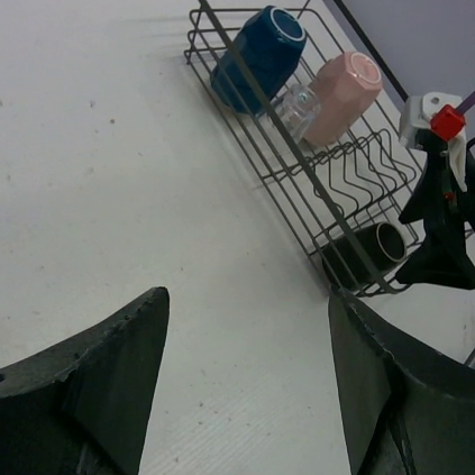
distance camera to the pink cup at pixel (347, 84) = 20.7 inches
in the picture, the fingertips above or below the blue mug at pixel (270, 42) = below
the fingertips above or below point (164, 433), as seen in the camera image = above
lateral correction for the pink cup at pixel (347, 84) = 4.2 inches to the right
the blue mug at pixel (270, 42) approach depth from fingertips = 15.7 inches
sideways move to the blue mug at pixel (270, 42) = 0.5 inches to the right
